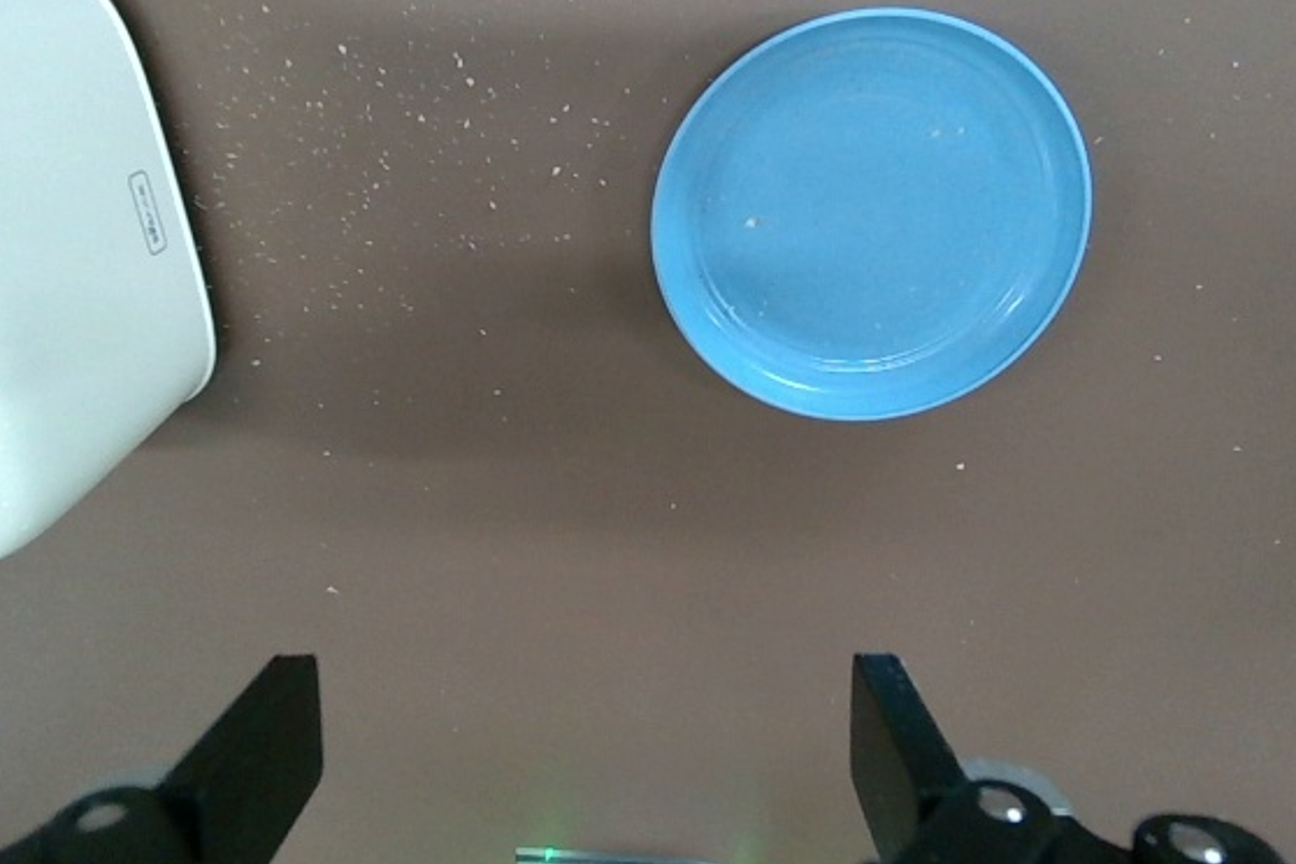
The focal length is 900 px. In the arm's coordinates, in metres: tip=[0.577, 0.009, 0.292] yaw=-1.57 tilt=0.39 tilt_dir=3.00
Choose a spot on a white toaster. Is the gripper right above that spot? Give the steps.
White toaster: pixel (24, 228)
Spot straight below the gripper: (655, 191)
Error right in the image ≈ -0.228 m
Error up in the image ≈ 0.019 m (measured parallel to the ground, though from here the point appears below the landing spot)
Image right, in the arm's axes = (cos(yaw), sin(yaw)) = (cos(-1.57), sin(-1.57)) = (0.001, -1.000)
Image up, in the arm's axes = (-sin(yaw), cos(yaw)) = (1.000, 0.001)
Move = error right · image right + error up · image up = -0.228 · (0.001, -1.000) + 0.019 · (1.000, 0.001) = (0.019, 0.228) m
Target = tip + move = (0.577, 0.009) + (0.019, 0.228) = (0.596, 0.237) m
Distance to move = √(0.019² + 0.228²) = 0.229 m
Lined up (within 0.02 m)? 0.229 ≥ 0.02, so no
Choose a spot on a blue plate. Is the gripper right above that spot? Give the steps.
Blue plate: pixel (874, 214)
Spot straight below the gripper: (655, 191)
Error right in the image ≈ 0.103 m
Error up in the image ≈ -0.017 m
Image right, in the arm's axes = (cos(yaw), sin(yaw)) = (cos(-1.57), sin(-1.57)) = (0.001, -1.000)
Image up, in the arm's axes = (-sin(yaw), cos(yaw)) = (1.000, 0.001)
Move = error right · image right + error up · image up = 0.103 · (0.001, -1.000) + (-0.017) · (1.000, 0.001) = (-0.017, -0.103) m
Target = tip + move = (0.577, 0.009) + (-0.017, -0.103) = (0.560, -0.094) m
Distance to move = √((-0.017)² + (-0.103)²) = 0.104 m
Lined up (within 0.02 m)? 0.104 ≥ 0.02, so no
